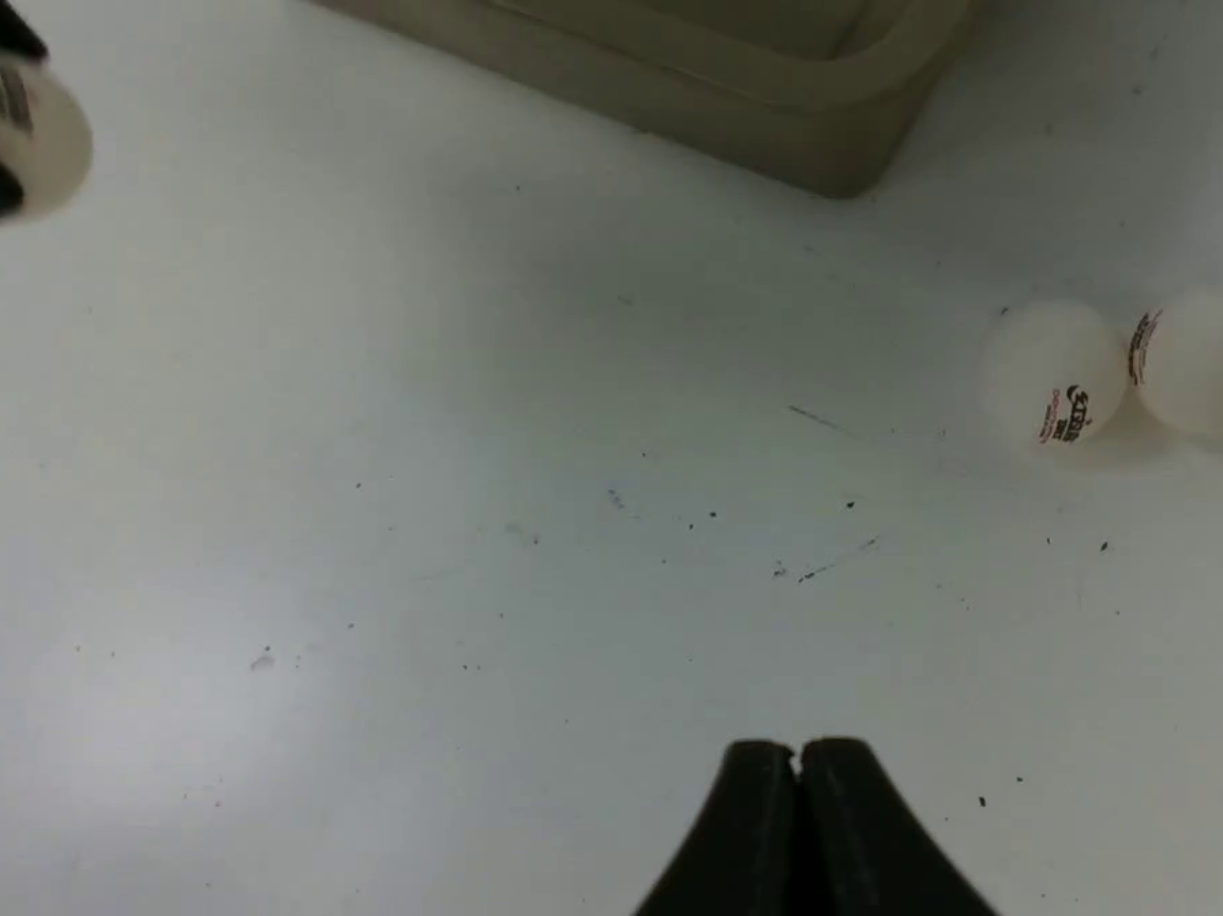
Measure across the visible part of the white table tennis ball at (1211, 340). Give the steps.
Physical size ≈ 3.8 cm
Edge pixels: (1207, 435), (1214, 288)
Size in pixels = √((1214 − 1207)² + (435 − 288)²) = 147 px
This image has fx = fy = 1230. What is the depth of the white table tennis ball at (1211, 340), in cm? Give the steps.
Distance = focal length × physical size ÷ size in pixels = 1230 × 3.8 ÷ 147 = 31.8 cm
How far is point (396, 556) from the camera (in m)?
0.367
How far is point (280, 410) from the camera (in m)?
0.391
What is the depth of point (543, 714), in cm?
34.4
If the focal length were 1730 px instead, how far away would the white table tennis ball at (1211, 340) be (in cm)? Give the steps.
Distance = focal length × physical size ÷ size in pixels = 1730 × 3.8 ÷ 147 = 44.7 cm
